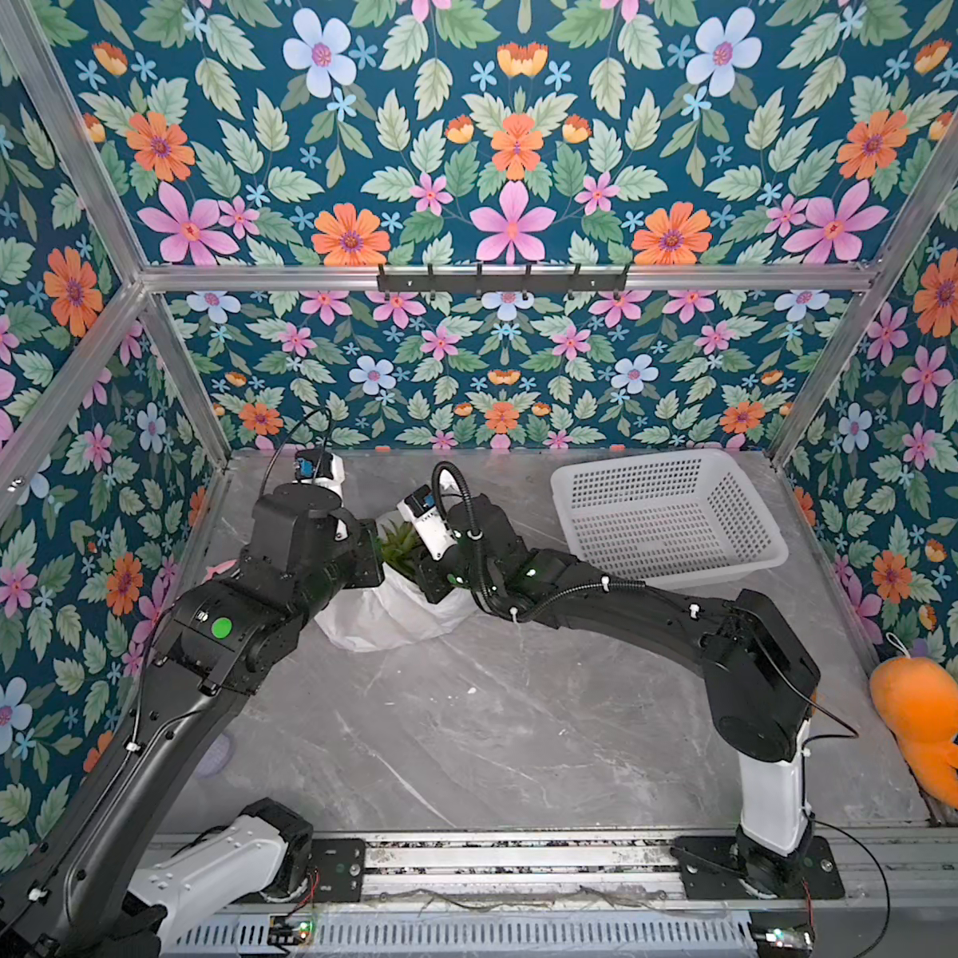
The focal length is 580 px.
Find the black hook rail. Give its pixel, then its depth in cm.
(578, 281), 93.1 cm
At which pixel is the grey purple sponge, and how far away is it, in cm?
(216, 757), 81.6 cm
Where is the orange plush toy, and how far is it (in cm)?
(920, 702), 82.2 cm
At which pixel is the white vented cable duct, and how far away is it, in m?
(657, 933), 0.712 m
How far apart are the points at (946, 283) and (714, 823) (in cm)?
83.1
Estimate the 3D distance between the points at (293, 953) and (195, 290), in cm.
97.1
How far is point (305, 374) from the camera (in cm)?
111.6
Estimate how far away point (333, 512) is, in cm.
48.5
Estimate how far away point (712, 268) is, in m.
0.956
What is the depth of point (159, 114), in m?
0.778
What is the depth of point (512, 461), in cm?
123.0
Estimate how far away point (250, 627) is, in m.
0.430
